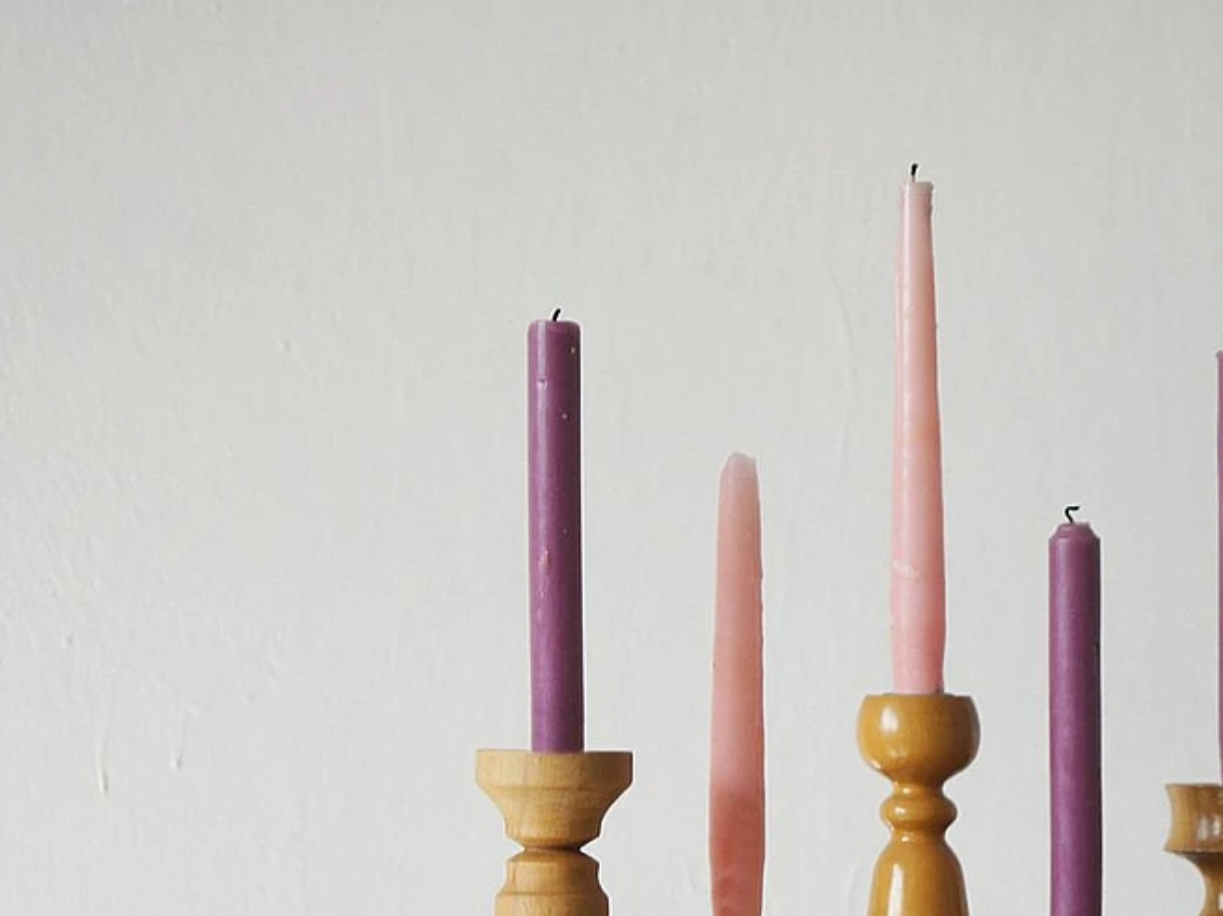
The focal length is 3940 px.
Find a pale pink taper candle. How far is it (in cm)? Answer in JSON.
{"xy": [916, 468], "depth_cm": 154.0}
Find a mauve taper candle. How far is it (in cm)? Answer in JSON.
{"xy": [738, 715], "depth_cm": 159.0}
